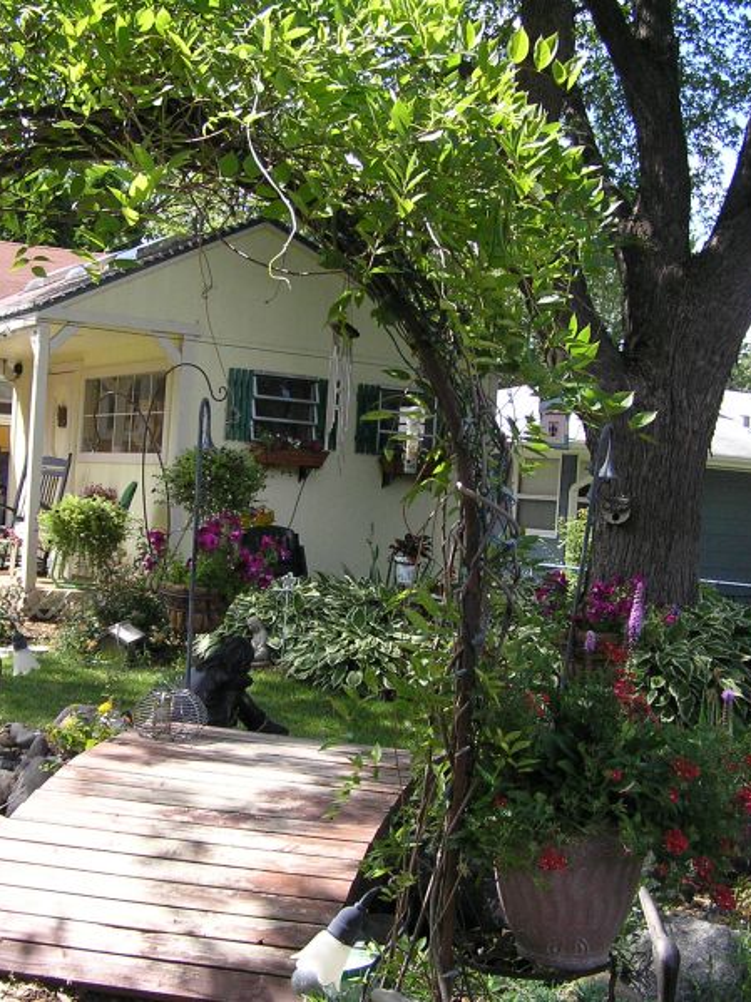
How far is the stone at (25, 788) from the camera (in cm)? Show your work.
Edge pixels: (5, 813), (55, 764)
Real size ≈ 30.7 cm
Apparent size = √((55 - 5)² + (813 - 764)²) = 70 px
Focal length ≈ 1230 px
Distance = focal length · real size / apparent size = 1230 · 30.7 / 70 = 539.4 cm
